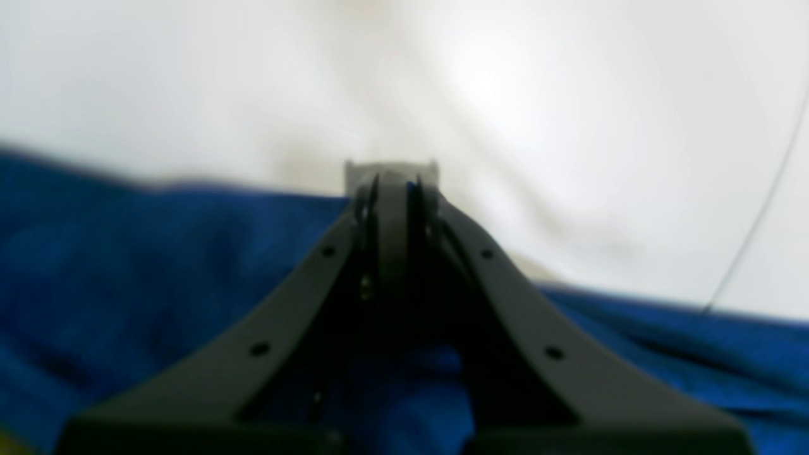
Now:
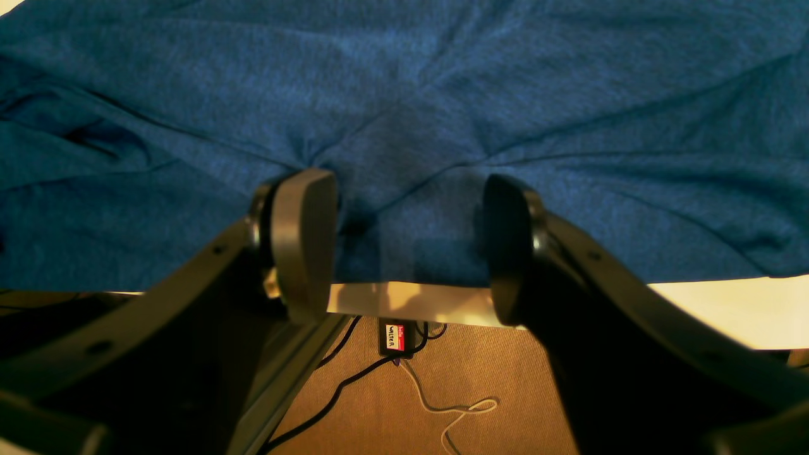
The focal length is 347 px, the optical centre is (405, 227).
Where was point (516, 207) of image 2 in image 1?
on the gripper
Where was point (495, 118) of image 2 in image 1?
out of view
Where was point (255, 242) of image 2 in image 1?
on the gripper
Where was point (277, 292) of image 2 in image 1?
on the gripper
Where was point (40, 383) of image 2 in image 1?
on the gripper
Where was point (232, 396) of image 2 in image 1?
on the gripper
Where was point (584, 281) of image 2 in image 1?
on the gripper
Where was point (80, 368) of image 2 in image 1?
on the gripper
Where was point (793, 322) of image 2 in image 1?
out of view
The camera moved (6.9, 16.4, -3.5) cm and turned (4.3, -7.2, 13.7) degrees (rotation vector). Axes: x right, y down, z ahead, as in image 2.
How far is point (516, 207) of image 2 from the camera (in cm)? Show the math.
Match in image 1: it moves with the camera, so can't triangulate
Depth by eye ≈ 9.5 cm
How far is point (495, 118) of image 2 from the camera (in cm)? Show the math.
Match in image 1: out of view, so can't triangulate
Depth by eye ≈ 17.0 cm
